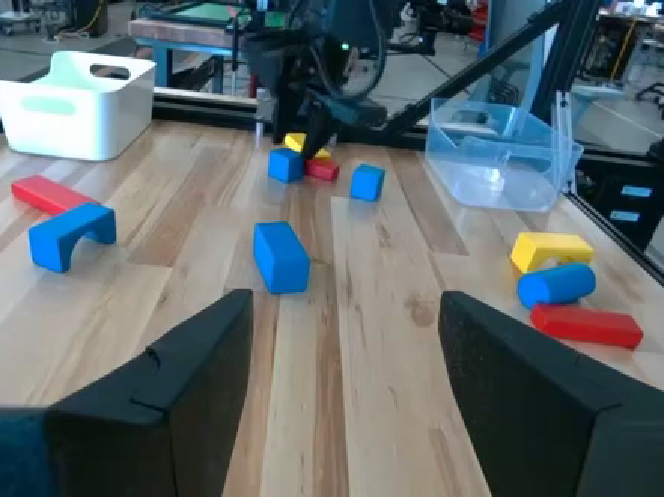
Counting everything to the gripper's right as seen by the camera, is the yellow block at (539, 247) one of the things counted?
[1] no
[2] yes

[2] yes

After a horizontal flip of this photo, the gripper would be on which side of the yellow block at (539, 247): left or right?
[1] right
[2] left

[1] right

